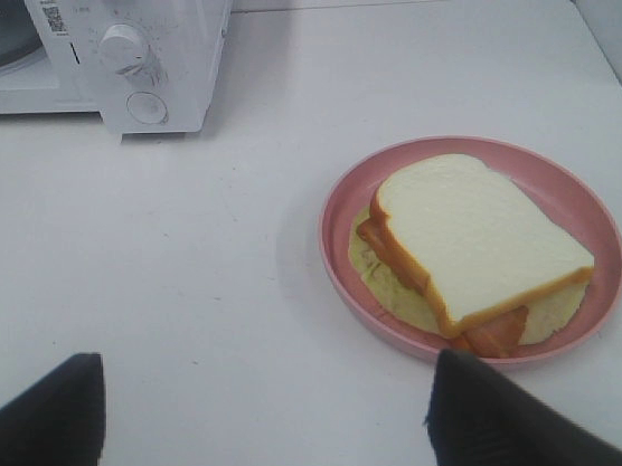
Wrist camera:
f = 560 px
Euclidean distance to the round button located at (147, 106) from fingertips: 43 centimetres
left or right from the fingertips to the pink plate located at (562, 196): right
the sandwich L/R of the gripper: right
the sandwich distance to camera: 37 centimetres
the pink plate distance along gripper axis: 32 centimetres
